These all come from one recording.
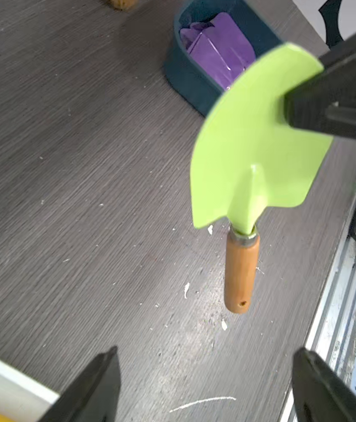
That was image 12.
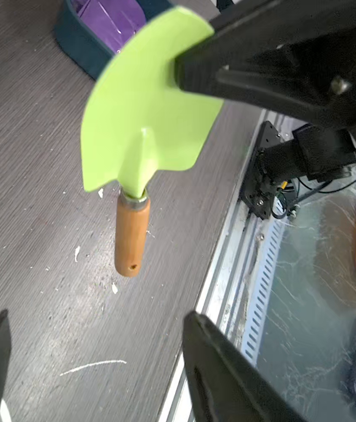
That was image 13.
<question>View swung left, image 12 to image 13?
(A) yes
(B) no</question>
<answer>B</answer>
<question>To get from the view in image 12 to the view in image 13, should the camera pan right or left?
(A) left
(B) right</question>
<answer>B</answer>
